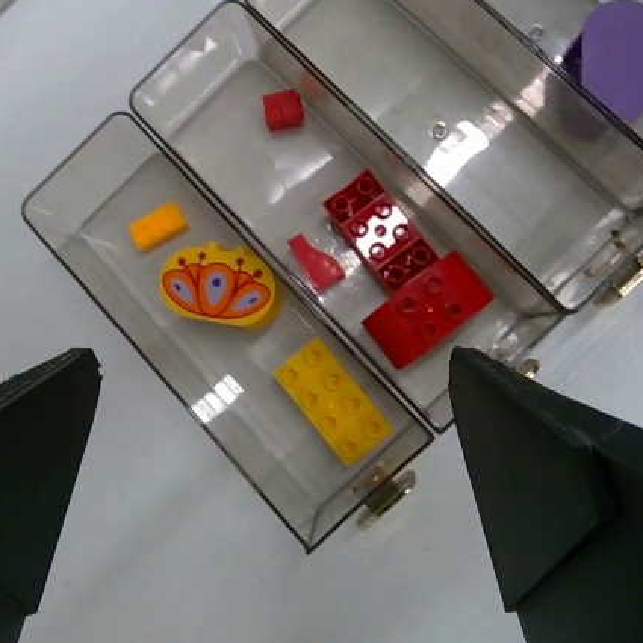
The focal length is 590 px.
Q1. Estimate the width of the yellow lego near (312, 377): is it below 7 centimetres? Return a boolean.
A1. true

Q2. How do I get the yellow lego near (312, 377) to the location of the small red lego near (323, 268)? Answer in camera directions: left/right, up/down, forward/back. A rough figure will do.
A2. 1 centimetre right, 6 centimetres up, 1 centimetre forward

